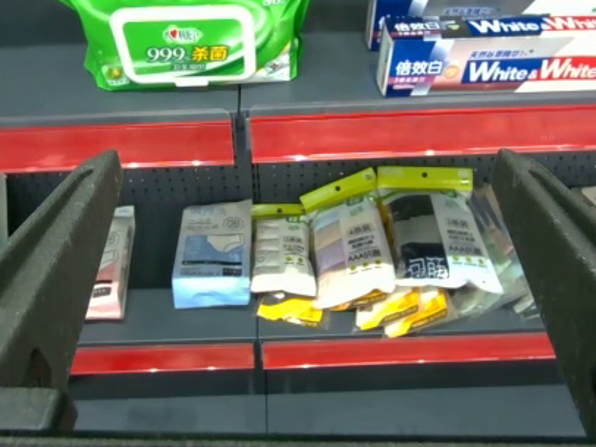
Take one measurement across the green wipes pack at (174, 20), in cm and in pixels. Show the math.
True size: about 18.4 cm
Edge pixels: (83, 26), (304, 12)
Apparent size = sqrt((304 - 83)^2 + (26 - 12)^2) = 221 px
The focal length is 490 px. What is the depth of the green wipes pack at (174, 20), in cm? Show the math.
Depth = focal length * true size / apparent size = 490 * 18.4 / 221 = 40.8 cm
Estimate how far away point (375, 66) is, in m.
0.47
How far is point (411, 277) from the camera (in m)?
0.67
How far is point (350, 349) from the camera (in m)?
0.72
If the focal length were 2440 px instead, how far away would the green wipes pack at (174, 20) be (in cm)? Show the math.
Depth = focal length * true size / apparent size = 2440 * 18.4 / 221 = 203.1 cm
